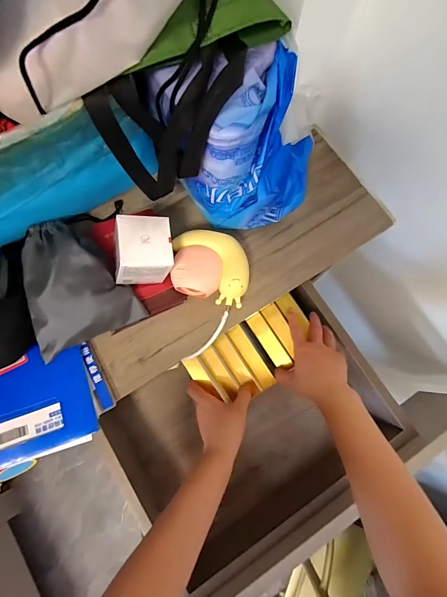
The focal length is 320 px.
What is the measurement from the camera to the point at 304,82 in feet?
1.379

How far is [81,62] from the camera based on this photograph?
0.957 feet

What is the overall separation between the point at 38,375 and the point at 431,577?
18.89 inches

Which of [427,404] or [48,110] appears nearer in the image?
[48,110]

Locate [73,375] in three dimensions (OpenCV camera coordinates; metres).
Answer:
(-0.205, 0.104, 0.435)

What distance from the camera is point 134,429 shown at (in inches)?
22.28

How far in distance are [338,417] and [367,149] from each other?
1.304 feet

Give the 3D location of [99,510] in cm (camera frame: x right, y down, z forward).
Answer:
(-40.1, 68.6, 103.6)

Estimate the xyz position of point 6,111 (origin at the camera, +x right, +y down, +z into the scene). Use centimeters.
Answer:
(-21.4, -18.4, 31.5)

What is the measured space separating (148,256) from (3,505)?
106.1cm

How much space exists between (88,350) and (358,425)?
0.361m

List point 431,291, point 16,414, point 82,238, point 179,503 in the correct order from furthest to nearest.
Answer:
point 431,291
point 82,238
point 16,414
point 179,503

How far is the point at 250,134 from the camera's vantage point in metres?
0.341

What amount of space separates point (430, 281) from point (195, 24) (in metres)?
0.493

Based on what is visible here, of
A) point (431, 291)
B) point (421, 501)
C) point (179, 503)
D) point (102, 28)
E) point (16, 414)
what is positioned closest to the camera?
point (102, 28)

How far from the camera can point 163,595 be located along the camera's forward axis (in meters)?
0.320

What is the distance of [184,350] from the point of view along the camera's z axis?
0.462 metres

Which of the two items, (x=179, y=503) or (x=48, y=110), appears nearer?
(x=48, y=110)

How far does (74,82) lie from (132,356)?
32.6 cm

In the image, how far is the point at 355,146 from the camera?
1.651 ft

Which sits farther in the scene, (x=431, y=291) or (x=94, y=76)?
(x=431, y=291)

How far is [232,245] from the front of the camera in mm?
458

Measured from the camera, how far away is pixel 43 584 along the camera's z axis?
94.5 cm
